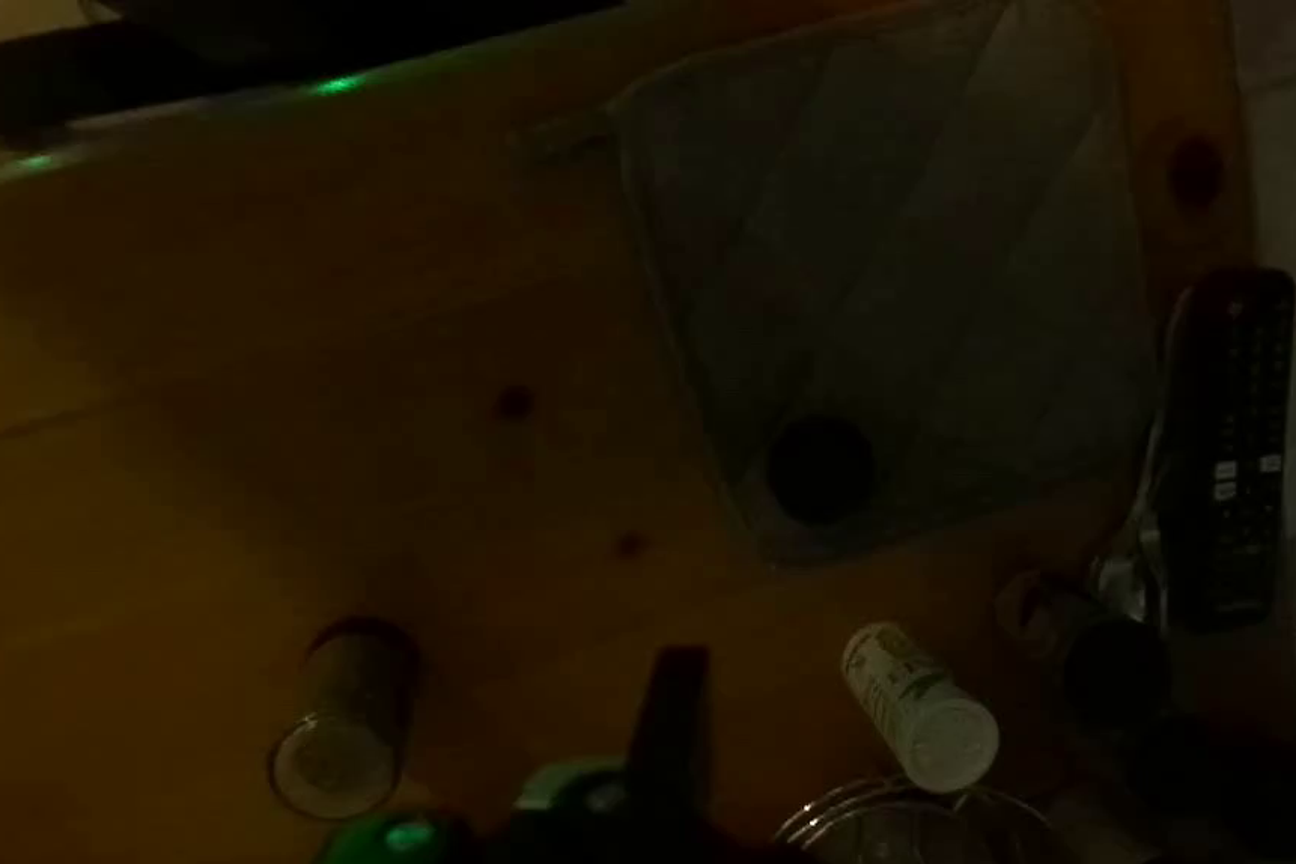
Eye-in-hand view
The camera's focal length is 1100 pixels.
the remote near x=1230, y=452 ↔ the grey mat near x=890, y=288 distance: 18.9 centimetres
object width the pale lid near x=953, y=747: 4.2 centimetres
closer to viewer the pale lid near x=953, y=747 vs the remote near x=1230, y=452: The pale lid
